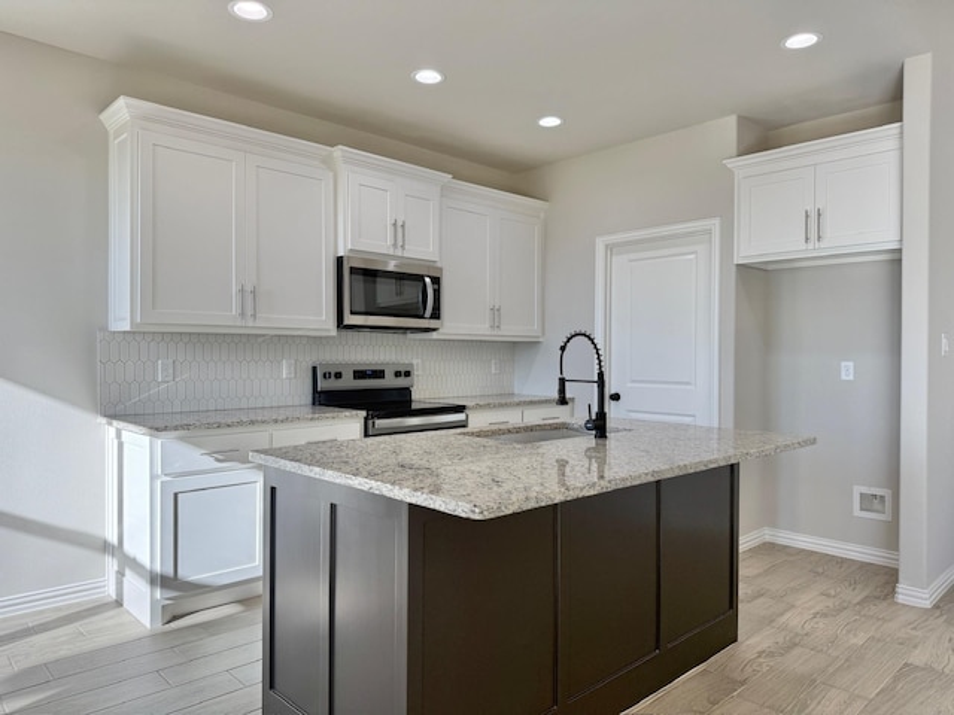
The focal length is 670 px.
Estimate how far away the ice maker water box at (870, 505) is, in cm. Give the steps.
Endpoints: (853, 503), (891, 504)
Physical size ≈ 22.7 cm
Size in the image = √((891 - 853)² + (504 - 503)²) = 38 px
Depth = focal length · physical size / size in the image = 670 · 22.7 / 38 = 400.2 cm
